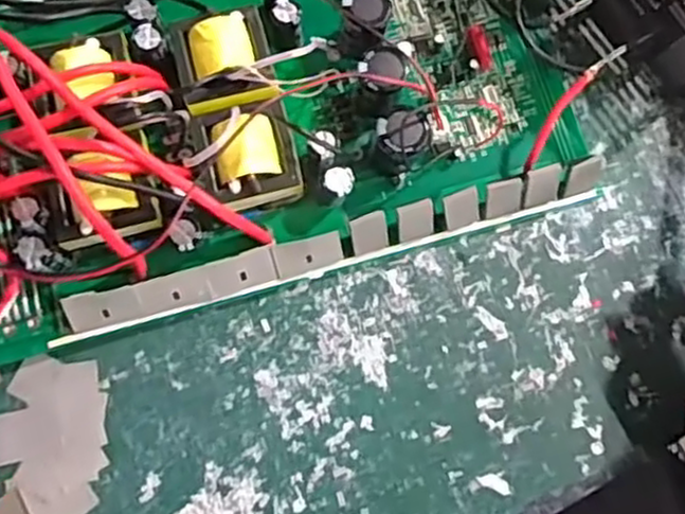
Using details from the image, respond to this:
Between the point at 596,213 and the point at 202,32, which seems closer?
the point at 202,32

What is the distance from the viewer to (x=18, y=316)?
35.9cm

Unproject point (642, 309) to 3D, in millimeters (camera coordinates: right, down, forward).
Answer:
(153, 26, 381)

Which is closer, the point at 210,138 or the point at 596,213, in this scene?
the point at 210,138

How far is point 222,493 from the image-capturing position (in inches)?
14.30

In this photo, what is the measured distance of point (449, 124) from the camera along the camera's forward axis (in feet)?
1.25

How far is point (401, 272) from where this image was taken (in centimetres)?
37.9

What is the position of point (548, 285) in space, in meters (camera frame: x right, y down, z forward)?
(0.106, 0.013, 0.381)

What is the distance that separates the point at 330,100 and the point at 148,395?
0.550 ft

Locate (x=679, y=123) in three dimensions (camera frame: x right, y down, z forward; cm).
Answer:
(18.5, -7.4, 39.3)

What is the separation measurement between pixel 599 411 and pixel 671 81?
7.13 inches

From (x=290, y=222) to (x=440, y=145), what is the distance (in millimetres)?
86

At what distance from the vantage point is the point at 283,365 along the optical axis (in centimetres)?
37.1

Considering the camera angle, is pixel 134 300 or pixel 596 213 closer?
pixel 134 300

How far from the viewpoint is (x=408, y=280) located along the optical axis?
37.8 centimetres

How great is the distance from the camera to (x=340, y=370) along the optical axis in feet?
1.22

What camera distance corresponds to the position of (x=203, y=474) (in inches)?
14.33

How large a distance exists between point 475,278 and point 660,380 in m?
0.10

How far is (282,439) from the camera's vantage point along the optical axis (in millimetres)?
366

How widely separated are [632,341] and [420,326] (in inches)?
4.24

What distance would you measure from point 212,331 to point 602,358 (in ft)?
0.64
